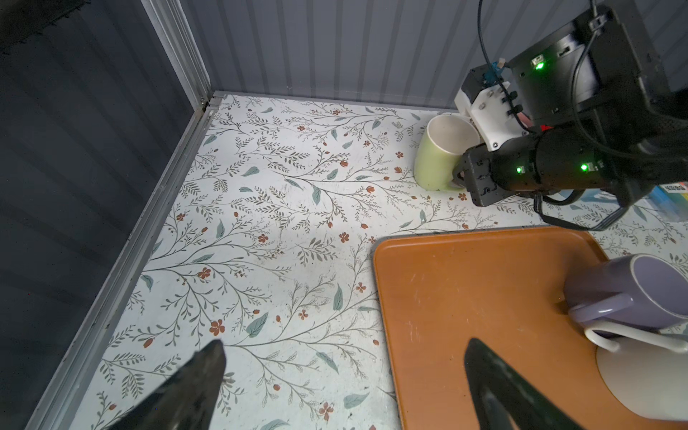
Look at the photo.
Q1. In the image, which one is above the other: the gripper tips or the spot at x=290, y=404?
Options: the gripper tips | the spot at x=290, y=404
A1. the gripper tips

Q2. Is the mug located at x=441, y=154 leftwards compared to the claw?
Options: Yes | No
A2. No

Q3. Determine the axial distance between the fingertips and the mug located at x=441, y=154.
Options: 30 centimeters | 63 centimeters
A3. 30 centimeters

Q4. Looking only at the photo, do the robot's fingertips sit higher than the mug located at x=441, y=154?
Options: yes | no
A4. no

